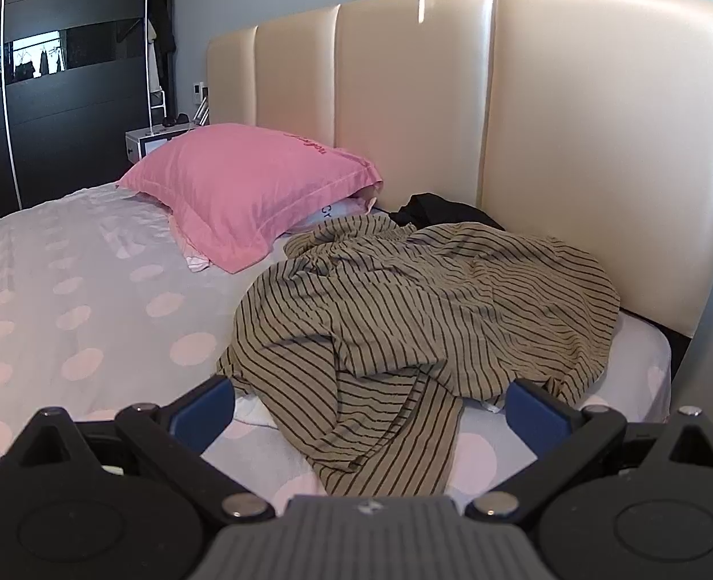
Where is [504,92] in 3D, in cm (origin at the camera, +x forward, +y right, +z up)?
(64.2, 25.0, 33.5)

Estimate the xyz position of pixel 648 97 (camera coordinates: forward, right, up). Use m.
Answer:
(0.452, 0.408, 0.268)

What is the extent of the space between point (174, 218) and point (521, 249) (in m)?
0.788

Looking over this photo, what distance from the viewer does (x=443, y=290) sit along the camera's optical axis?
1.715ft

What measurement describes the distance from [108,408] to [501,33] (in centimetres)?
82.1

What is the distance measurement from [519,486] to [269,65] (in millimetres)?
1431

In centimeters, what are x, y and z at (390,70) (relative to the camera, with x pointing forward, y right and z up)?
(83.5, 7.0, 47.1)

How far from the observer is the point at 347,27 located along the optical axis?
2.932 feet

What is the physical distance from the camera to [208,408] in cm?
11.0

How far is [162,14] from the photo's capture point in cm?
210.2

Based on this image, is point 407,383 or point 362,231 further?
point 362,231

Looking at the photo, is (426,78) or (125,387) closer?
(125,387)

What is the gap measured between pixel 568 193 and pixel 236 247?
617 mm

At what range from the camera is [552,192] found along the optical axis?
2.086 ft

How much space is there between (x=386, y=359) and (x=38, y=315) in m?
0.673

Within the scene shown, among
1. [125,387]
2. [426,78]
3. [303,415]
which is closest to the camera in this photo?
[303,415]

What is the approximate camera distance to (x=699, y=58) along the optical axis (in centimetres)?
36.7

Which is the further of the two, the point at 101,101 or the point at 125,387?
the point at 101,101

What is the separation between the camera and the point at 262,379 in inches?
17.82

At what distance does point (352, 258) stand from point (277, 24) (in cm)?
99.2

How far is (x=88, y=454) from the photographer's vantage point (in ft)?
0.214

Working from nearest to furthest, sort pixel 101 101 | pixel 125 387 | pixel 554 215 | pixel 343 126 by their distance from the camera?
pixel 125 387 → pixel 554 215 → pixel 343 126 → pixel 101 101

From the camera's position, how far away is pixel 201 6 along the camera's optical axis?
70.75 inches
